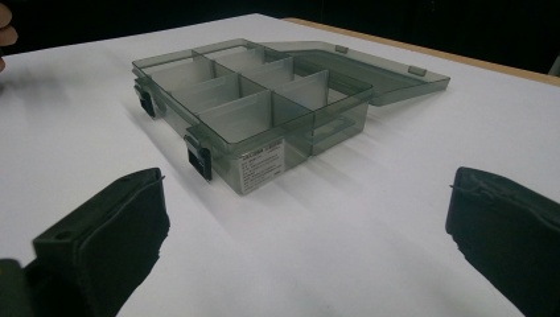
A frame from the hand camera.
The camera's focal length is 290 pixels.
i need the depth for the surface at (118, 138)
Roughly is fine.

It's about 25 centimeters away.

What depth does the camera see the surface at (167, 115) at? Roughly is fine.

It's about 25 centimeters away.

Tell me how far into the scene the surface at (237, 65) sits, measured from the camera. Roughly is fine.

The camera is 30 centimeters from the surface at (237, 65).

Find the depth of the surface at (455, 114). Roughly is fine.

Looks like 27 centimeters.

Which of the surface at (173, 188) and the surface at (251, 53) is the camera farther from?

The surface at (251, 53) is further away.

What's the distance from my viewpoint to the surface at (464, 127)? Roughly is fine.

Around 25 centimeters.

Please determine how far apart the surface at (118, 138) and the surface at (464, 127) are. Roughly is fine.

~31 centimeters

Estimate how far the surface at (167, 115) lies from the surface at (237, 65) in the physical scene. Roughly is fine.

9 centimeters

